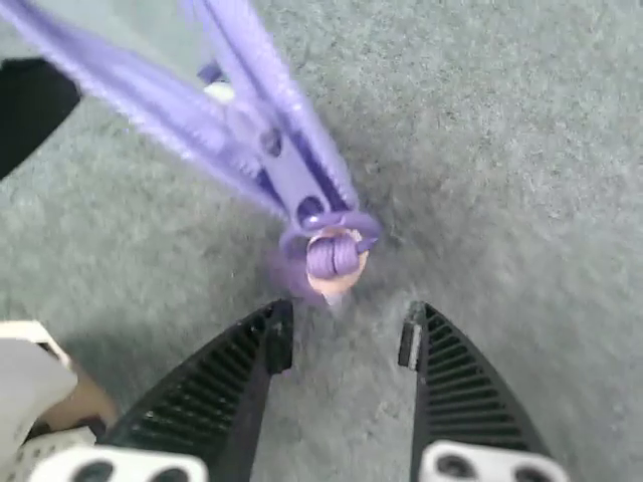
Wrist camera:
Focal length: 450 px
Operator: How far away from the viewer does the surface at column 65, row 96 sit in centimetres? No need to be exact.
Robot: 15
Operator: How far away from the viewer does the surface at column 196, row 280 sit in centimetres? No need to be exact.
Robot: 27
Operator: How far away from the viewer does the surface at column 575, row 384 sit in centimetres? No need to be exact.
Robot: 27
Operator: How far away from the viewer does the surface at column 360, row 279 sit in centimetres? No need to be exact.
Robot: 28
